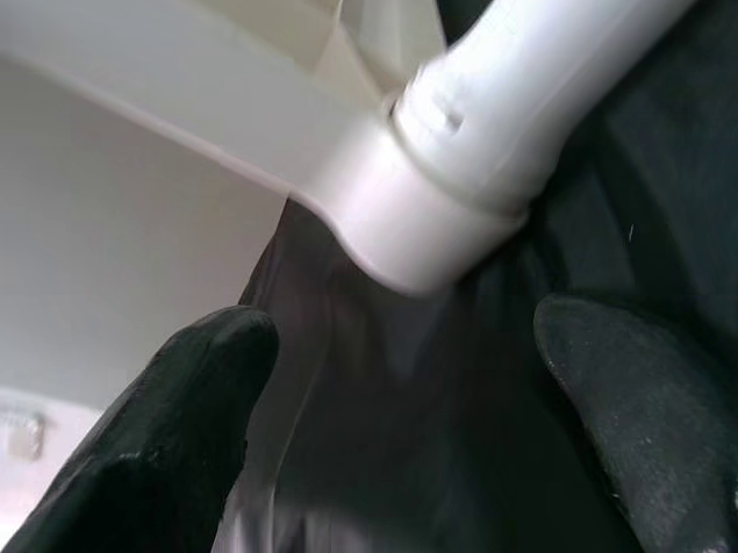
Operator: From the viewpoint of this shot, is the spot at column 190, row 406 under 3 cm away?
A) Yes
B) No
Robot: B)
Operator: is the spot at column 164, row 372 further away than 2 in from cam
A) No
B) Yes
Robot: B)
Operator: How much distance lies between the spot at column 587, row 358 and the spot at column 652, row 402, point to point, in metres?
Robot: 0.016 m.
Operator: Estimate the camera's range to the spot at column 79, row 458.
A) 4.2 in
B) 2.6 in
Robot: B)
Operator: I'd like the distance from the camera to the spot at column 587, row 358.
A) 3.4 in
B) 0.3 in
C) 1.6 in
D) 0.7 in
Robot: A)
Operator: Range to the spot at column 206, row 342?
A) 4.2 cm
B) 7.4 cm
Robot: B)
